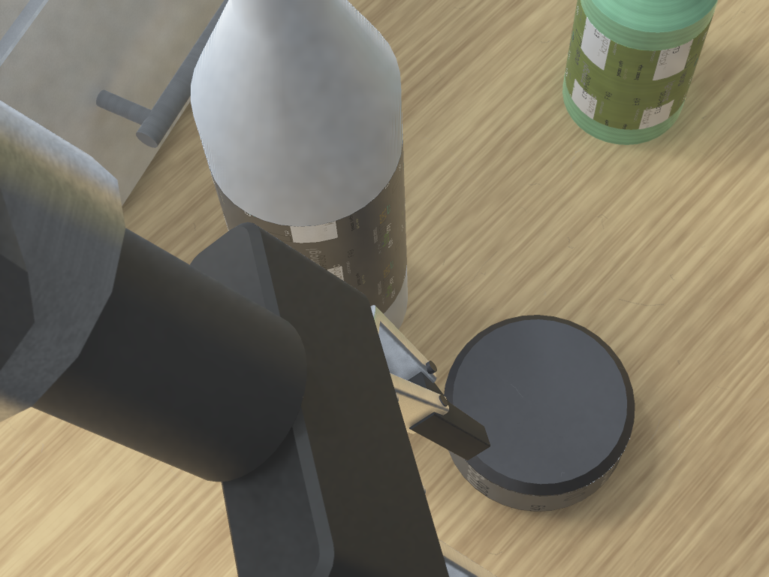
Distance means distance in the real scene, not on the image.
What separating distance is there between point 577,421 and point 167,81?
261 mm

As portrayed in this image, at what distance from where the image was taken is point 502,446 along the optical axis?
0.565 m

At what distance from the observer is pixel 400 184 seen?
51.2 cm

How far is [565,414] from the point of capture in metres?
0.571

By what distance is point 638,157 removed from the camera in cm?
66.3

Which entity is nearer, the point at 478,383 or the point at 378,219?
the point at 378,219

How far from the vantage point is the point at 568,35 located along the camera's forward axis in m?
0.695

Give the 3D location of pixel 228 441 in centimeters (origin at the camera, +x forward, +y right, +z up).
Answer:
(32.9, -4.0, -3.9)

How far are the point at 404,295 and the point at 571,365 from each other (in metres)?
0.086

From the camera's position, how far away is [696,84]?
68.0 centimetres

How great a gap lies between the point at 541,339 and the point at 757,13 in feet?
0.794

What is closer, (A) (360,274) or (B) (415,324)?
(A) (360,274)

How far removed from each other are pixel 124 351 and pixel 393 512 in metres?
0.097

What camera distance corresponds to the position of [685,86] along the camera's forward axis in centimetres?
63.6

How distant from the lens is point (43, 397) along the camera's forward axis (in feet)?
0.980

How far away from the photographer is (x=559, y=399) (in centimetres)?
57.4

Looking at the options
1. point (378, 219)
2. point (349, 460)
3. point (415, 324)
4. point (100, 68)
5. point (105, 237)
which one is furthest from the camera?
point (415, 324)

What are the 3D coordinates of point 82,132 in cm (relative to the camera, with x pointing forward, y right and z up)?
(58.2, -13.5, 7.0)

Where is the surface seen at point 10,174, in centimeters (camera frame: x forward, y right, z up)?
(26.4, -7.6, 2.3)

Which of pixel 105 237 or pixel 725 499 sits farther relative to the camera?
pixel 725 499

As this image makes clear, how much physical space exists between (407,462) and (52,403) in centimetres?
11.8

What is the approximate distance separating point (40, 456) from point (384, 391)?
270 millimetres

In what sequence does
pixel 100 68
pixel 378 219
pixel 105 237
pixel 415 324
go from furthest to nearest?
pixel 415 324
pixel 100 68
pixel 378 219
pixel 105 237
